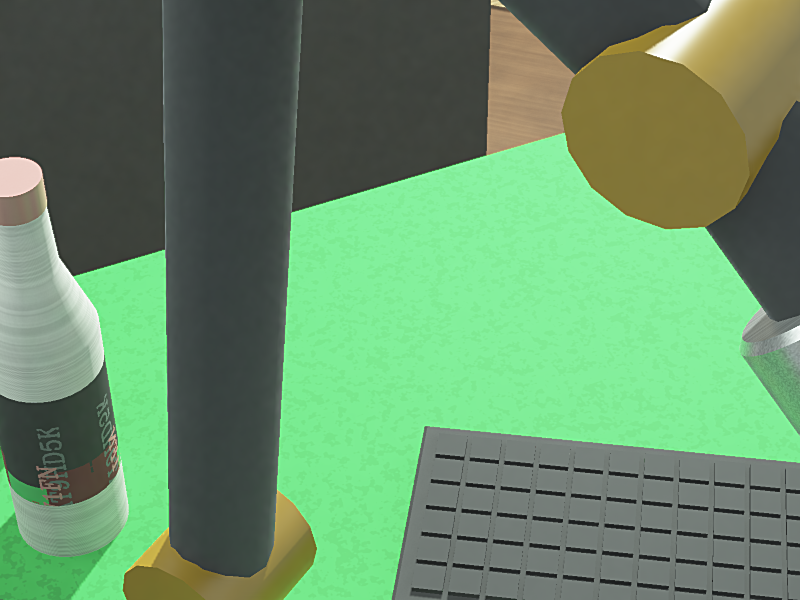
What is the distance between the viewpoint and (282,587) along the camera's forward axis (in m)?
0.791

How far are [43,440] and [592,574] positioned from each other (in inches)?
11.29

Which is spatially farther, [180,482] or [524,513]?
[524,513]

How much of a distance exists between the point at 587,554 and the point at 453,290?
0.238 metres

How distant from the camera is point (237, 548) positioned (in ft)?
2.479

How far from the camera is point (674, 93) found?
503mm

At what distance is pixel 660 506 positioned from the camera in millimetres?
959

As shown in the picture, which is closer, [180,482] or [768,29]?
[768,29]

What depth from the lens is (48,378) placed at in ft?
2.864

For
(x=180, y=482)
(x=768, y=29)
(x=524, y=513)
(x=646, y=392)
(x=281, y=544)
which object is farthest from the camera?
(x=646, y=392)

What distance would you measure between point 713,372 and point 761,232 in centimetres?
54.6

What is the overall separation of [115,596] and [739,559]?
0.324m

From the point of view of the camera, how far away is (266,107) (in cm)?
59.3

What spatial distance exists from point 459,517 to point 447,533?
0.016 metres

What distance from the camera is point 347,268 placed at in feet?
3.722

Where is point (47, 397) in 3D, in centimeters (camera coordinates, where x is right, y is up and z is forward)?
(-17.2, -4.8, 88.1)

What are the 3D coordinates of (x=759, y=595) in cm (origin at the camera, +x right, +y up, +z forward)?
(18.2, -15.0, 91.3)

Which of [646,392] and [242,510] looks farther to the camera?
[646,392]

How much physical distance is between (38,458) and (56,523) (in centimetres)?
4.9

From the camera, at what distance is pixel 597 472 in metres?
0.980

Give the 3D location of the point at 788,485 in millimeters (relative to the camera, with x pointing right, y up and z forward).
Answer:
(209, -100, 969)

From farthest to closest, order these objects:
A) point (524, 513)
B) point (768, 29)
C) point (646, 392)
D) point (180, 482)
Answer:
1. point (646, 392)
2. point (524, 513)
3. point (180, 482)
4. point (768, 29)

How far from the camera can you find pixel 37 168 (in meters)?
0.833
